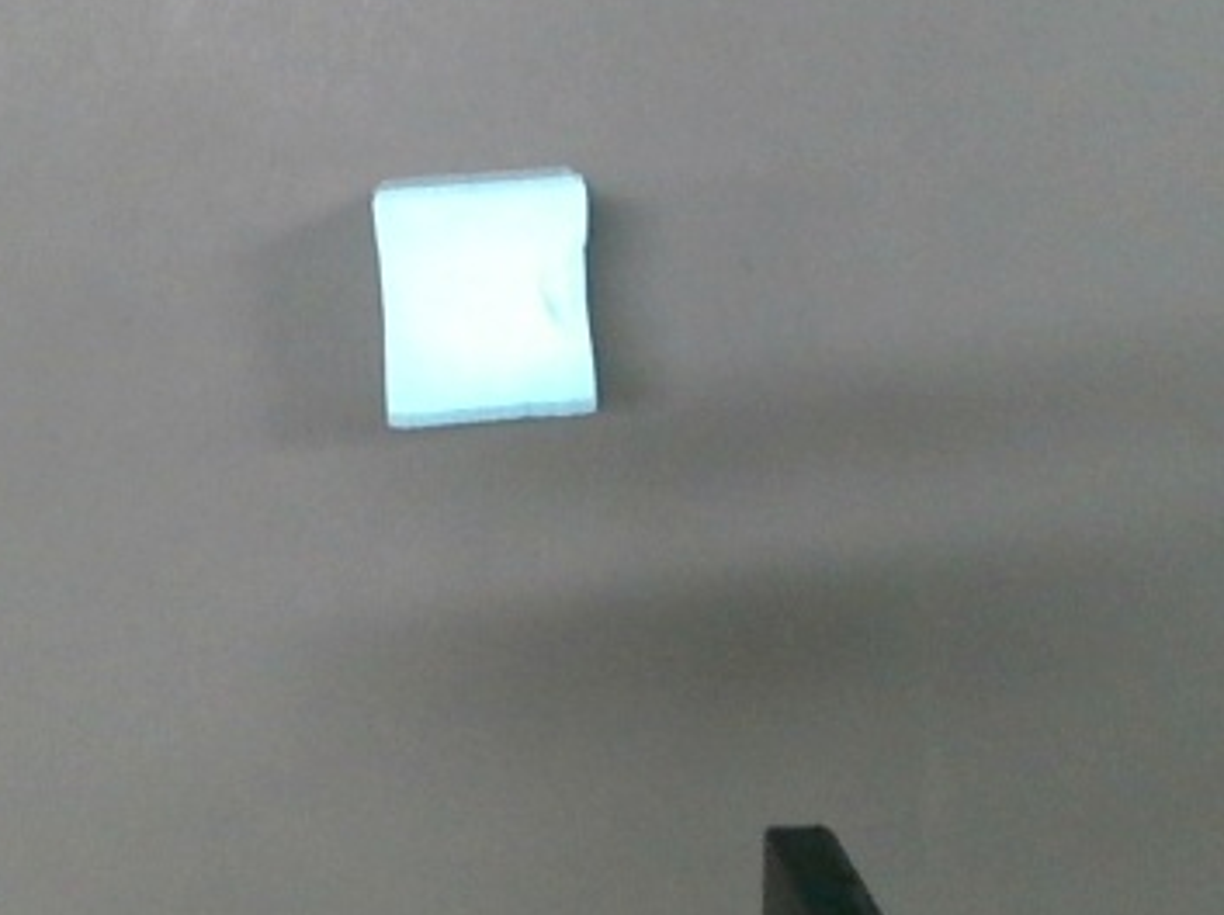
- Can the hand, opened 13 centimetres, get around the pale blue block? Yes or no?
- Yes
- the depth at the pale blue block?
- About 35.8 centimetres
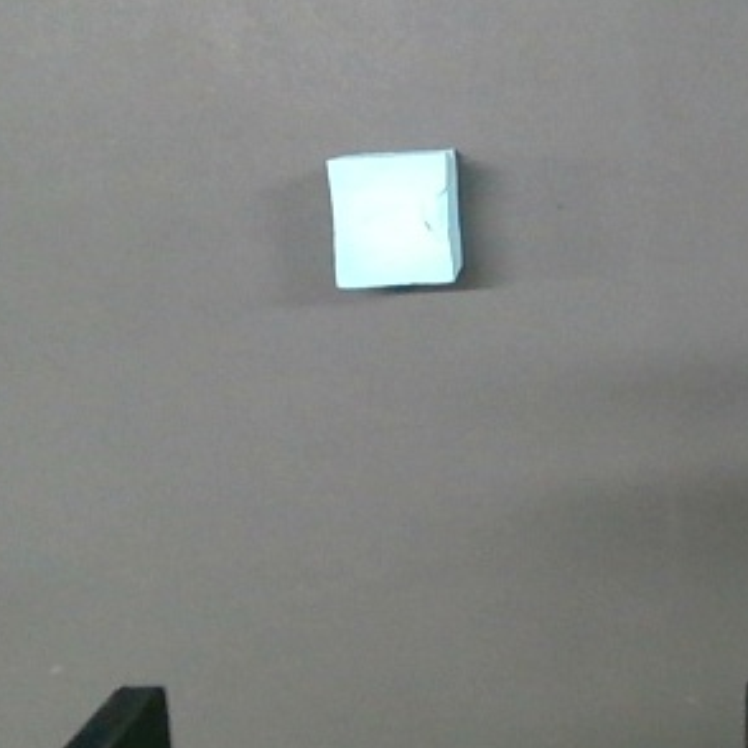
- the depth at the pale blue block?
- About 47.5 centimetres
